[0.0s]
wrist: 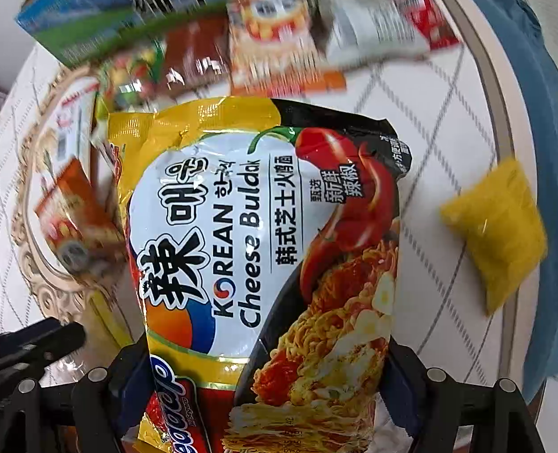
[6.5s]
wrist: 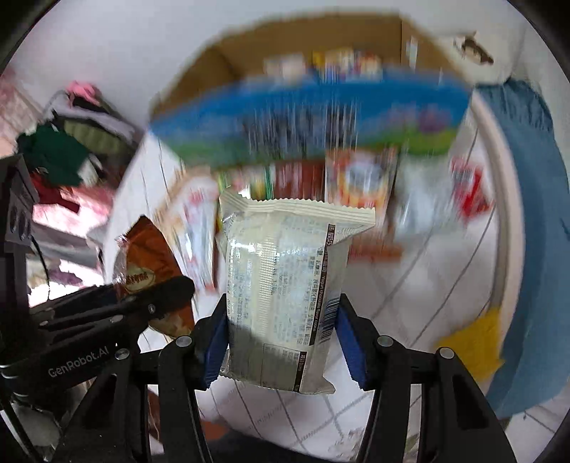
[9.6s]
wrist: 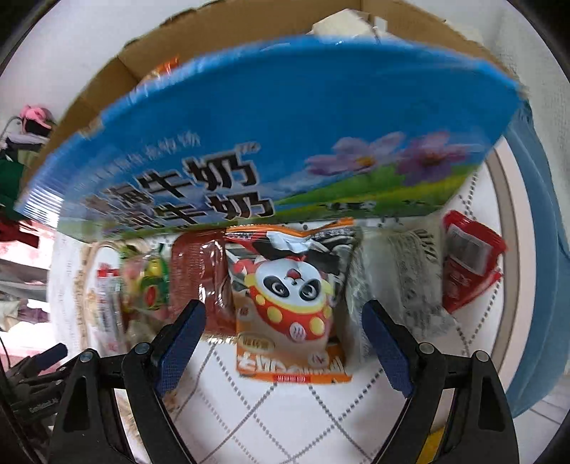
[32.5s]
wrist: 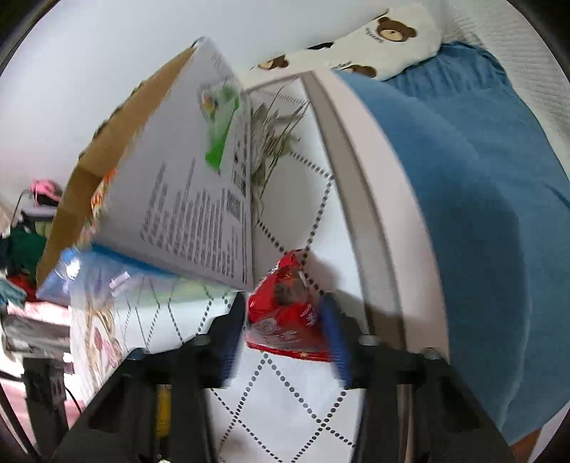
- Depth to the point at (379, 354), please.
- About 66 millimetres
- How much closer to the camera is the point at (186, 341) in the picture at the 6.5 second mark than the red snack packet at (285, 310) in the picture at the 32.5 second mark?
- 26 millimetres
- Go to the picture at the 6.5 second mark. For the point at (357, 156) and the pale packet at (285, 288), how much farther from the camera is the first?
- About 131 millimetres
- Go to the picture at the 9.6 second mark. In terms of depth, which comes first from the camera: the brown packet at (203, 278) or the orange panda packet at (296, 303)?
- The orange panda packet
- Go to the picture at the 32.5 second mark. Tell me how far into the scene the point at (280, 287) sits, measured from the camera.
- About 105 millimetres
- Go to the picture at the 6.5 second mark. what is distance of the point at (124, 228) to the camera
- About 359 millimetres
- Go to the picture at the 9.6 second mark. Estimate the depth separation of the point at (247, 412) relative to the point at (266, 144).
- About 69 millimetres
